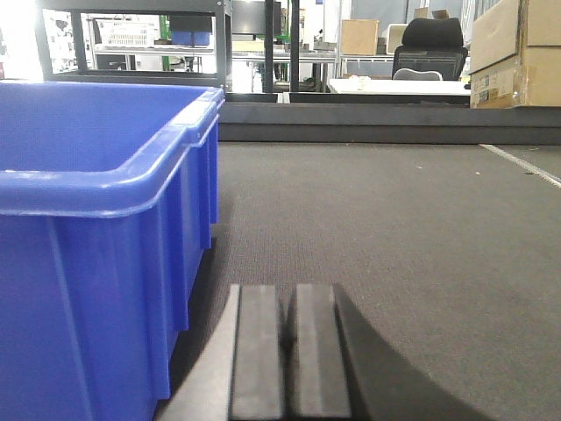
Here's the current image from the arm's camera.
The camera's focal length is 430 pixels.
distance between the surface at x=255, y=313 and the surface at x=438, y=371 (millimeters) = 259
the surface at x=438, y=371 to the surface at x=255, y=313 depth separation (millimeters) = 209
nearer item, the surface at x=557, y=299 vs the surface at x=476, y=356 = surface at x=476, y=356
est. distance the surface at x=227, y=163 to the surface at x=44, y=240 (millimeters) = 626
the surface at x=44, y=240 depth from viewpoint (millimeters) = 189
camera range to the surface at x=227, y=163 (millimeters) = 811
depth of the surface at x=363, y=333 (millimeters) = 92
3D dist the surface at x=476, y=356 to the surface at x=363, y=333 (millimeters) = 279
